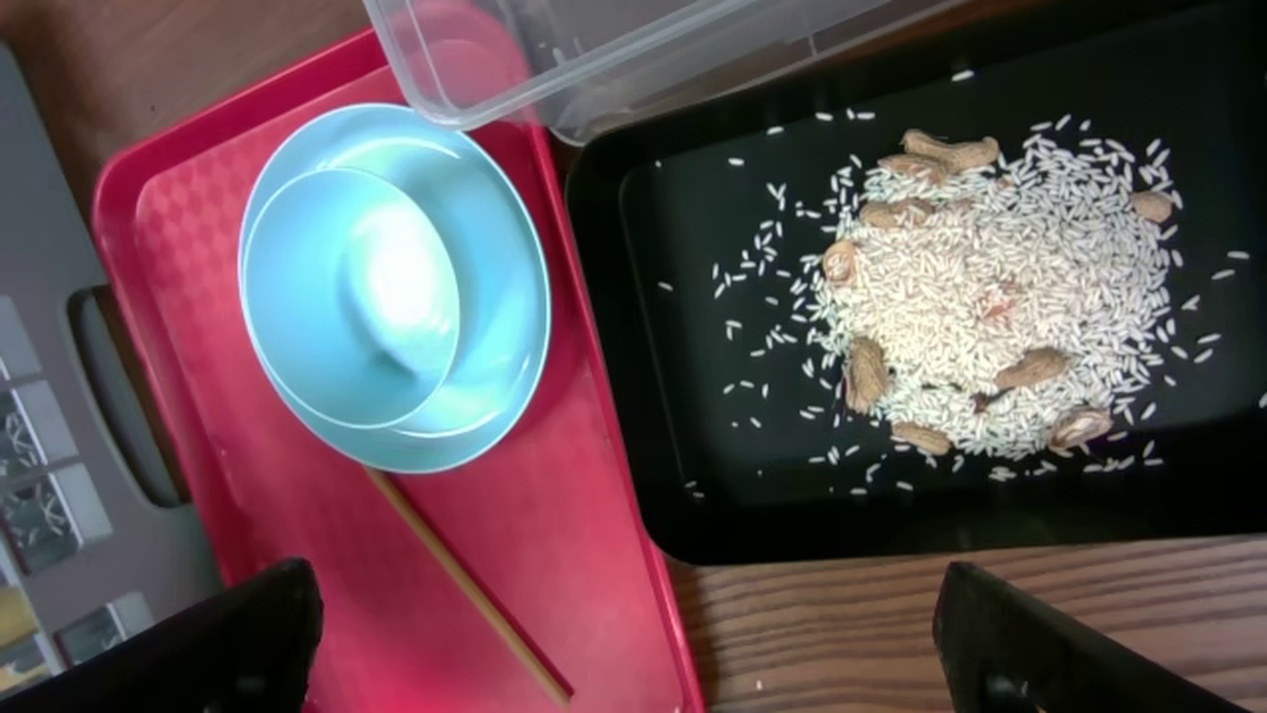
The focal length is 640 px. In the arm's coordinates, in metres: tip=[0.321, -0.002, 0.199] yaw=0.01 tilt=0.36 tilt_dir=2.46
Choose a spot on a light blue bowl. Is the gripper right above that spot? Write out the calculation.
Light blue bowl: at (349, 284)
Where the gripper would land: (758, 345)
Gap right in the picture ~ -0.217 m
Gap up in the picture ~ 0.022 m
Picture right, in the arm's axes = (cos(yaw), sin(yaw)) = (cos(0.01), sin(0.01)) = (1.000, 0.010)
Picture up, in the arm's axes = (-sin(yaw), cos(yaw)) = (-0.010, 1.000)
Move = gap right * picture right + gap up * picture up = -0.217 * (1.000, 0.010) + 0.022 * (-0.010, 1.000) = (-0.217, 0.020) m
Target = tip + move = (0.321, -0.002) + (-0.217, 0.020) = (0.104, 0.018) m
Distance to move = sqrt((-0.217)**2 + 0.020**2) = 0.218 m
Lined up (within 0.02 m)? 0.218 >= 0.02, so no
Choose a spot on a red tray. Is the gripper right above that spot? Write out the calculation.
Red tray: at (529, 511)
Where the gripper would land: (758, 345)
Gap right in the picture ~ -0.117 m
Gap up in the picture ~ -0.098 m
Picture right, in the arm's axes = (cos(yaw), sin(yaw)) = (cos(0.01), sin(0.01)) = (1.000, 0.010)
Picture up, in the arm's axes = (-sin(yaw), cos(yaw)) = (-0.010, 1.000)
Move = gap right * picture right + gap up * picture up = -0.117 * (1.000, 0.010) + (-0.098) * (-0.010, 1.000) = (-0.116, -0.099) m
Target = tip + move = (0.321, -0.002) + (-0.116, -0.099) = (0.205, -0.101) m
Distance to move = sqrt((-0.116)**2 + (-0.099)**2) = 0.153 m
Lined up (within 0.02 m)? 0.153 >= 0.02, so no
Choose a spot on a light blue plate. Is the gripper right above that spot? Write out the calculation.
Light blue plate: at (371, 137)
Where the gripper would land: (758, 345)
Gap right in the picture ~ -0.189 m
Gap up in the picture ~ 0.096 m
Picture right, in the arm's axes = (cos(yaw), sin(yaw)) = (cos(0.01), sin(0.01)) = (1.000, 0.010)
Picture up, in the arm's axes = (-sin(yaw), cos(yaw)) = (-0.010, 1.000)
Move = gap right * picture right + gap up * picture up = -0.189 * (1.000, 0.010) + 0.096 * (-0.010, 1.000) = (-0.190, 0.094) m
Target = tip + move = (0.321, -0.002) + (-0.190, 0.094) = (0.131, 0.092) m
Distance to move = sqrt((-0.190)**2 + 0.094**2) = 0.212 m
Lined up (within 0.02 m)? 0.212 >= 0.02, so no
